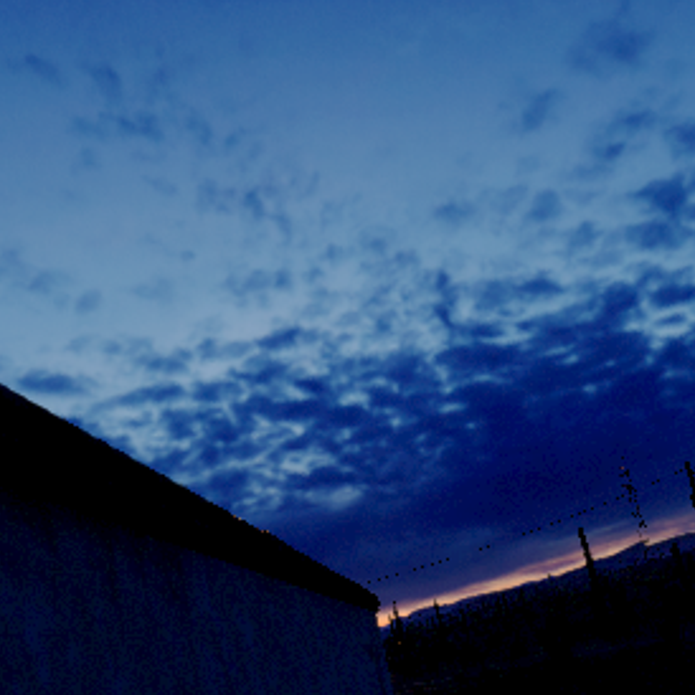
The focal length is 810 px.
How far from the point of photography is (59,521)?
2.78 metres

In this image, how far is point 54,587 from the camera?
261 centimetres

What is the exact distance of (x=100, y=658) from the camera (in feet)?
9.07

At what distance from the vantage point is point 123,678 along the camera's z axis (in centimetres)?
289

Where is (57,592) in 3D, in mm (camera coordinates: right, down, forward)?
(-896, 784, 2612)

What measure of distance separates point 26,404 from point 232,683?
7.27 ft

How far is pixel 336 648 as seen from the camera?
308 inches

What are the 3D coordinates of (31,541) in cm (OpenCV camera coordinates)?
(-94, 61, 256)

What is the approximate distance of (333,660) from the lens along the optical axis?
7.47 metres

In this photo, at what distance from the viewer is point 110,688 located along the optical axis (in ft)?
9.08

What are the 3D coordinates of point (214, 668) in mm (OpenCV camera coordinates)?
(-639, 1583, 3921)

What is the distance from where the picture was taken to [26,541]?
2.52m

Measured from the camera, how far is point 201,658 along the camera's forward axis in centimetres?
378
